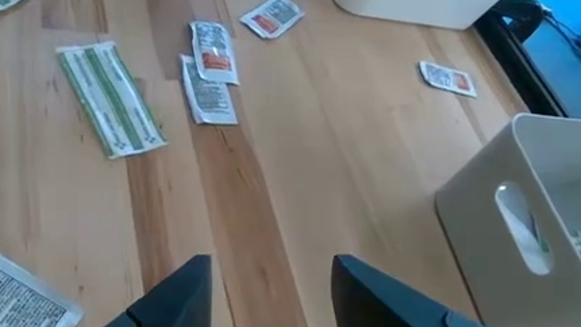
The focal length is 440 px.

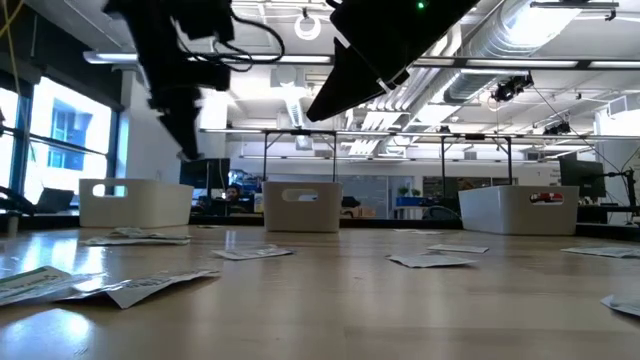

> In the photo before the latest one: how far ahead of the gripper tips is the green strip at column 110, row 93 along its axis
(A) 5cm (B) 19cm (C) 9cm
(B) 19cm
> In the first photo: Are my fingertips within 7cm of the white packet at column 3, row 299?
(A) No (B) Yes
(A) No
